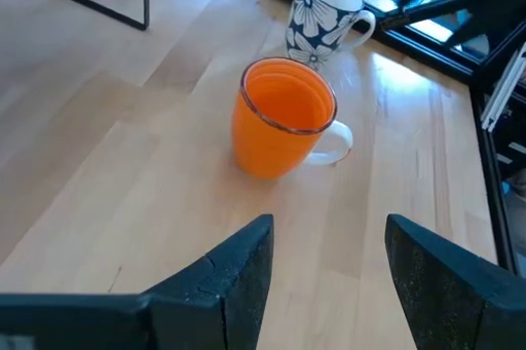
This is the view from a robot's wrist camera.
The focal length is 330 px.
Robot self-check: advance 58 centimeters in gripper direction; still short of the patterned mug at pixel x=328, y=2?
No.
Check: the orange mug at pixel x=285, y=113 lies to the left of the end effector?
Yes.
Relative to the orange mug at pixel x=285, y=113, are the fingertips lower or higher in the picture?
Lower.
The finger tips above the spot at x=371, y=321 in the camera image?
Yes.
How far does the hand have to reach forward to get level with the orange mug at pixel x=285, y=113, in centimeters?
24.1 centimeters forward.
